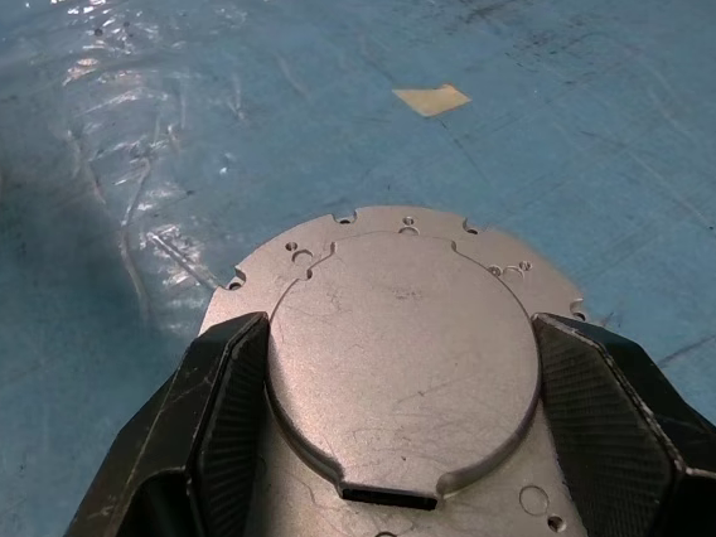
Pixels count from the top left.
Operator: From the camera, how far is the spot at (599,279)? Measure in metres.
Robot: 0.164 m.
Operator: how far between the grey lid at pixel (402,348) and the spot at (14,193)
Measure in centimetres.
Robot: 20.3 cm.
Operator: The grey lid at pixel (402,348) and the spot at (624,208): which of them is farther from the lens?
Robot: The spot at (624,208).
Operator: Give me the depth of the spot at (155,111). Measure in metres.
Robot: 0.243 m.
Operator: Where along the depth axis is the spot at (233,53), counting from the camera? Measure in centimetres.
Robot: 27.2 cm.
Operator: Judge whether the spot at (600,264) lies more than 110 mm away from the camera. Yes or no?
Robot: Yes.
